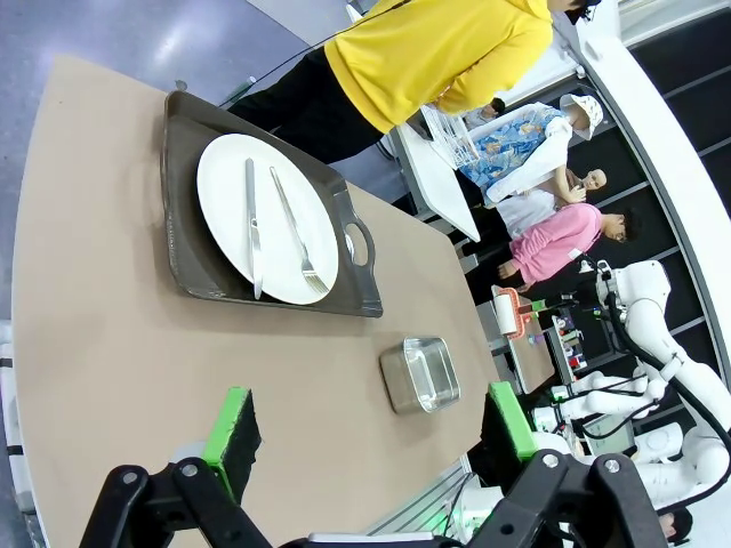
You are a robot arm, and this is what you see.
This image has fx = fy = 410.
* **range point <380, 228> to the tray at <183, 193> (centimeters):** 50
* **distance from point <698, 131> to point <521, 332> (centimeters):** 441
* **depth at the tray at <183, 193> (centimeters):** 44
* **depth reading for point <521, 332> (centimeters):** 103
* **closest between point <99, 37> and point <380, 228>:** point <380, 228>
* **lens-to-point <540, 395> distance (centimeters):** 218
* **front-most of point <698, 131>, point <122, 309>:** point <122, 309>
